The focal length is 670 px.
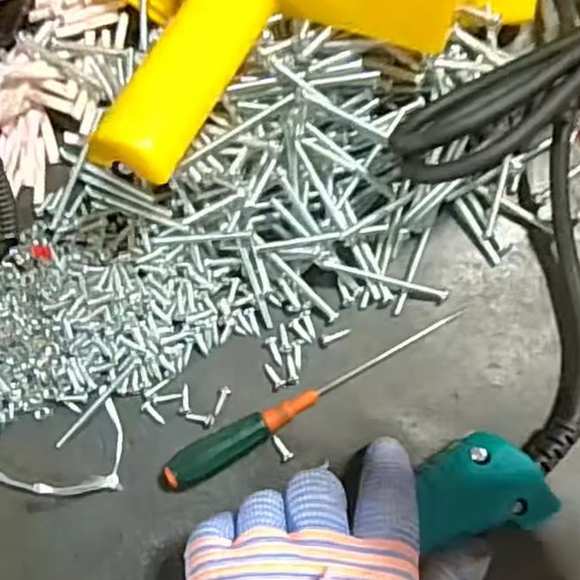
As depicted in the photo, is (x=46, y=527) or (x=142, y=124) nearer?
(x=142, y=124)

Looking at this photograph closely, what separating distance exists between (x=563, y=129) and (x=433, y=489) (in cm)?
15.4

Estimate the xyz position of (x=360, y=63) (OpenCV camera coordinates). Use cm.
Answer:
(2.6, -8.9, 30.8)

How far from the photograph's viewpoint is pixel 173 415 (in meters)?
0.303

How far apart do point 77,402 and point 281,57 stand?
0.172m

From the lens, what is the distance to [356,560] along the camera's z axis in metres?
0.222

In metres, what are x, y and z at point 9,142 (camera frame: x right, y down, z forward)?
(-0.137, -0.070, 0.330)

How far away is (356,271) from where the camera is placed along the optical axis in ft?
1.023

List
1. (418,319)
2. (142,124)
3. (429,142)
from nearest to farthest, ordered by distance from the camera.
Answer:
(142,124) → (429,142) → (418,319)

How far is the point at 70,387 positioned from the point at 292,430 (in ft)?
0.351

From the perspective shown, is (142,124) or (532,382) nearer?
(142,124)

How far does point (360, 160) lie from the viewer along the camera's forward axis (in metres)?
0.310

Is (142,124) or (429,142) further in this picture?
(429,142)

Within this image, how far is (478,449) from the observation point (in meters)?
0.273

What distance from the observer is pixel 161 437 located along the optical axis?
30.0cm

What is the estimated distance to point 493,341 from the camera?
31.2 centimetres

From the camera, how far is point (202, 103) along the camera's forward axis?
27.3 cm

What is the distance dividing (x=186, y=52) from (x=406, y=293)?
0.443ft

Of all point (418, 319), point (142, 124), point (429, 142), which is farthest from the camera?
point (418, 319)

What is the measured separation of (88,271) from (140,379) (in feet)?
0.181

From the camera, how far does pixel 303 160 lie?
30.2cm

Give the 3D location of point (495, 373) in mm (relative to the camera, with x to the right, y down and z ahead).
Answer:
(89, 40, 309)

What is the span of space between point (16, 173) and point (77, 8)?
8.1 centimetres
